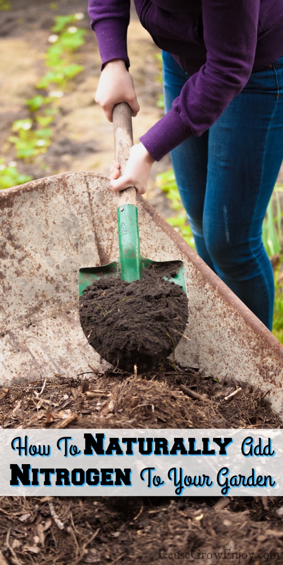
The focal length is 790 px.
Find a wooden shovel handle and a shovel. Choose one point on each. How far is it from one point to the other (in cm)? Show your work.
Wooden shovel handle: at (123, 147), depth: about 163.4 cm
Shovel: at (128, 221), depth: about 158.5 cm
Gap in the image plane: about 15.8 cm
Depth gap = 163.4 - 158.5 = 4.9 cm
Total distance = sqrt(gap in the image plane^2 + depth gap^2) = sqrt(15.8^2 + 4.9^2) = 16.5 cm
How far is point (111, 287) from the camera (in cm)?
156.4
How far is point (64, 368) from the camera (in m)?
1.720
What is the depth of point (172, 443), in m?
1.358
